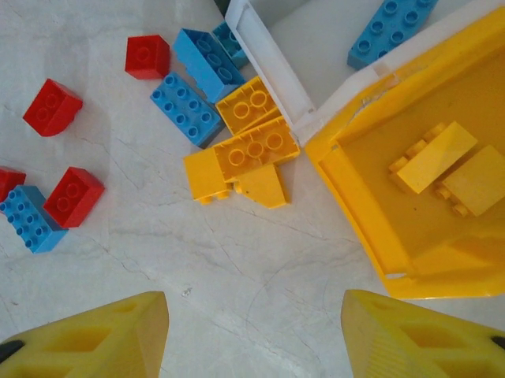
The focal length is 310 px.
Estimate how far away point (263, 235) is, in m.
0.257
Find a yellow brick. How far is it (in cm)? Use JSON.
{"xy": [434, 153], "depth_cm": 19.6}
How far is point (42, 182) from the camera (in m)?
0.317
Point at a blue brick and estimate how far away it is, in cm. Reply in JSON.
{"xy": [37, 228], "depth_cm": 28.6}
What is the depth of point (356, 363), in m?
0.084
